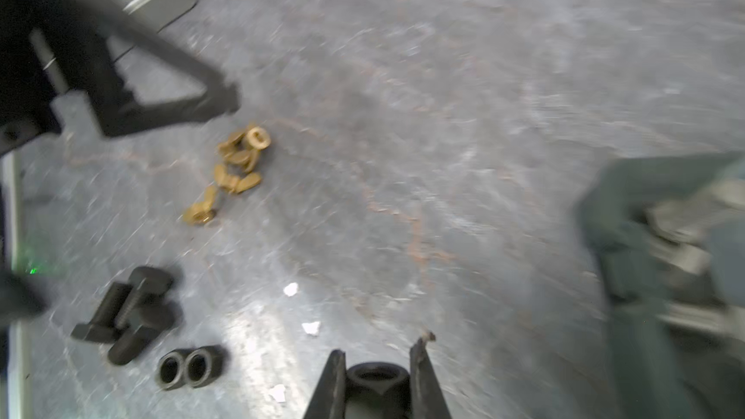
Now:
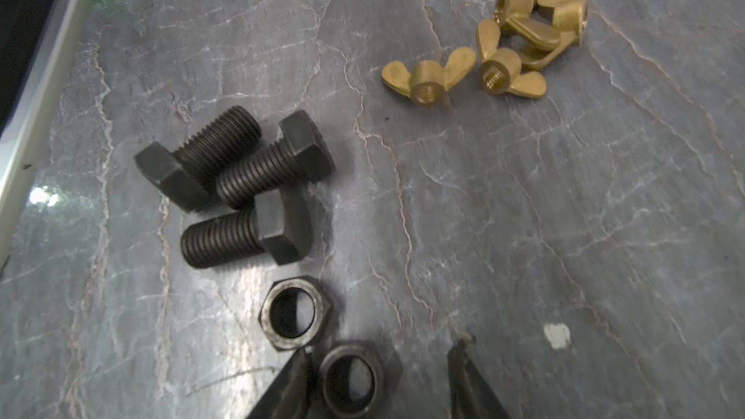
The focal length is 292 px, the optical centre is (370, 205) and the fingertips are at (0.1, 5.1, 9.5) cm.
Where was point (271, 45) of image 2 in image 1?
[126, 237]
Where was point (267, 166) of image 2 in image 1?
[133, 300]
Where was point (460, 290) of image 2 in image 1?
[245, 297]
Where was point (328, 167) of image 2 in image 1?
[170, 280]
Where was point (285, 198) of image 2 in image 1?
[141, 310]
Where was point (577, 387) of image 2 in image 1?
[303, 306]
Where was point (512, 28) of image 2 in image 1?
[229, 161]
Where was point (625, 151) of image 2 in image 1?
[303, 184]
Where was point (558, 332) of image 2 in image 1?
[290, 287]
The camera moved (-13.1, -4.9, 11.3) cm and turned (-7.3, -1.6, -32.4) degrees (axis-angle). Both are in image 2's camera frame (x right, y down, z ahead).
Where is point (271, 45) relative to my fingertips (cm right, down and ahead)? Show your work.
In image 1: (126, 237)
Lens distortion: small
Corrected for the turn = (126, 237) rotated by (7.3, 1.6, 32.4) degrees = (165, 68)
Parallax in x = 165 − 271 = -106 px
Pixels from centre = 165 − 370 = -205 px
Depth = (focal length × move right − pixels from centre × move ahead) / parallax = (292 × (-13.1) − (-205) × 11.3) / (-106) = (-3825.2 − (-2316.5)) / (-106) = -1508.7 / (-106) = 14.2 cm
Right of the camera ≈ -4.9 cm
Down from the camera ≈ -7.3 cm
From the fingertips = (right, down, depth) − fingertips = (-4.9, -7.3, 14.2) − (0.1, 5.1, 9.5) = (-5.0, -12.4, 4.7) cm
Between the fingers? no
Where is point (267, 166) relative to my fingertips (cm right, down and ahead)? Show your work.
In image 1: (133, 300)
Lens distortion: small
Corrected for the turn = (133, 300) rotated by (7.3, 1.6, 32.4) degrees = (143, 127)
Parallax in x = 143 − 267 = -124 px
Pixels from centre = 143 − 370 = -227 px
Depth = (focal length × move right − pixels from centre × move ahead) / parallax = (292 × (-13.1) − (-227) × 11.3) / (-124) = (-3825.2 − (-2565.1)) / (-124) = -1260.1 / (-124) = 10.2 cm
Right of the camera = (x − centre x) × depth / focal length = (267 − 370) × 10.2 / 292 = -3.6 cm
Down from the camera = (y − centre y) × depth / focal length = (166 − 205) × 10.2 / 292 = -1.4 cm
From the fingertips = (right, down, depth) − fingertips = (-3.6, -1.4, 10.2) − (0.1, 5.1, 9.5) = (-3.7, -6.5, 0.7) cm
Between the fingers? no
